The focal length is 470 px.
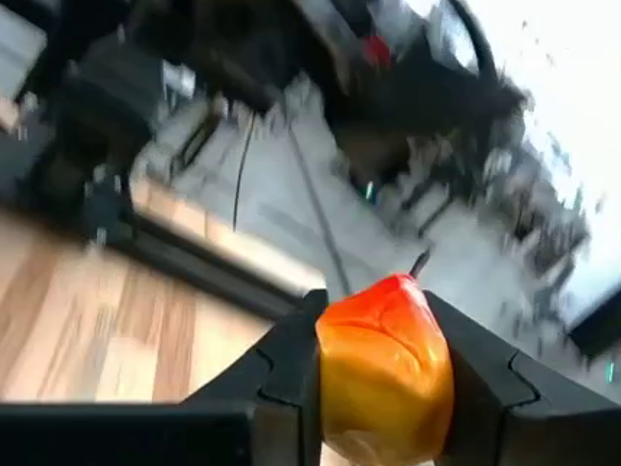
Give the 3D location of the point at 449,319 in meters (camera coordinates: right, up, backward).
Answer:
(0.026, -0.016, -0.087)

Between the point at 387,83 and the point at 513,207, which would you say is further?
the point at 513,207

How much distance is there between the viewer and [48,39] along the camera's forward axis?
29.74 inches

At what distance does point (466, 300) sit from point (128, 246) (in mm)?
4713

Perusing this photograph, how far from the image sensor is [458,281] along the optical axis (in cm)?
481.0

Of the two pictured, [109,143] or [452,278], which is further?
[452,278]

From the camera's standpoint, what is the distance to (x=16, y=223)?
0.434 meters

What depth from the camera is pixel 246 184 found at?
359.2cm

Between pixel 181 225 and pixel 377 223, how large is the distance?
14.933ft

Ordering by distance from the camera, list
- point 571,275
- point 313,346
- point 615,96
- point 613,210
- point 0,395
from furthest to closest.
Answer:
1. point 571,275
2. point 613,210
3. point 615,96
4. point 0,395
5. point 313,346

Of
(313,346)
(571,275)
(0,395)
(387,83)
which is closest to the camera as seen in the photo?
(313,346)

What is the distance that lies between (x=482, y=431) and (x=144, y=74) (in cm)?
41.8

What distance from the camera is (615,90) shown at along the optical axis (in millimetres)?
3850

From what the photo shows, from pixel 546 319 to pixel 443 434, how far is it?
531.8 centimetres

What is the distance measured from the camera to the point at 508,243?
4756 millimetres

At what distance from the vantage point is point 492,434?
6.2 cm

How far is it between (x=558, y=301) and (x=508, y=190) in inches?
49.71

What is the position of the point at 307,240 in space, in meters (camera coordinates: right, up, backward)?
(-0.019, -0.059, -3.538)

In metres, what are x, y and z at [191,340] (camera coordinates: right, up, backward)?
(-0.118, -0.107, -0.472)

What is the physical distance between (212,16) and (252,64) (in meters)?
0.027

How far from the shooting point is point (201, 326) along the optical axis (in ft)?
1.637

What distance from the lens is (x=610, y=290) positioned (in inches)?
175.11

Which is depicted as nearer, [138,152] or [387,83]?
[387,83]
